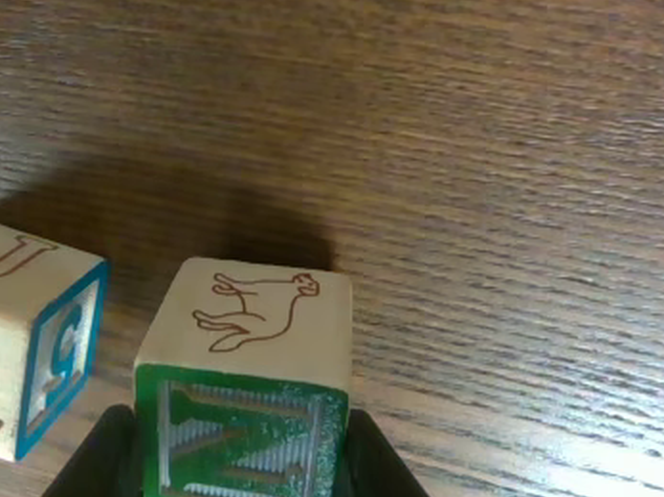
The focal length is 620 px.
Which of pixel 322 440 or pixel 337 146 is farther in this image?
pixel 337 146

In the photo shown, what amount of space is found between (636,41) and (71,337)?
0.106 metres

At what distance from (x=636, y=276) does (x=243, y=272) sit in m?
0.066

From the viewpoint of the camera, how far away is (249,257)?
11.7cm

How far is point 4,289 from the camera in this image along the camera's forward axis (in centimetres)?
9.5

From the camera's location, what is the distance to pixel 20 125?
0.112m

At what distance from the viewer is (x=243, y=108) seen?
0.108 meters

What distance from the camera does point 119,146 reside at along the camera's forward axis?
0.112 metres

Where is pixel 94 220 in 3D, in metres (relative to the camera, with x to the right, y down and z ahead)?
(-0.047, -0.005, 0.117)

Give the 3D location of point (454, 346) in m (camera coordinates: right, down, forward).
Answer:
(0.022, 0.018, 0.120)

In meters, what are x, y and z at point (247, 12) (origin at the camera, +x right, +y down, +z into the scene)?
(-0.014, -0.040, 0.103)

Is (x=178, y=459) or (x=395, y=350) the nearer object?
(x=178, y=459)

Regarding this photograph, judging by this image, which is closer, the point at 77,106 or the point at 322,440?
the point at 322,440

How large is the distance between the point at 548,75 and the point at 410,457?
7.5 centimetres

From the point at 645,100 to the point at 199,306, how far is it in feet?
0.252

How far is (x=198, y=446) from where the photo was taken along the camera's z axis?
85 millimetres

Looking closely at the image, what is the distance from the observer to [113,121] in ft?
0.362

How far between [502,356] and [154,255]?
67 millimetres

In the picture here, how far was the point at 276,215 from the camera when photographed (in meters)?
0.114

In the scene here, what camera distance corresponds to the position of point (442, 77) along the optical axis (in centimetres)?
10.5

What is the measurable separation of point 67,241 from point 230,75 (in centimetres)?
4.7
